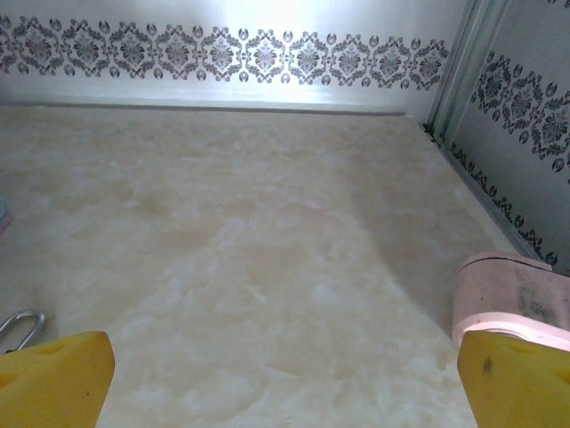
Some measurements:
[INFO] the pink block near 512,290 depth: 21 cm
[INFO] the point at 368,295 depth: 27 cm
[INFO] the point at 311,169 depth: 40 cm
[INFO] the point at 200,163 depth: 39 cm
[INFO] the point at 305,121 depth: 49 cm
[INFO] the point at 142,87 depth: 49 cm
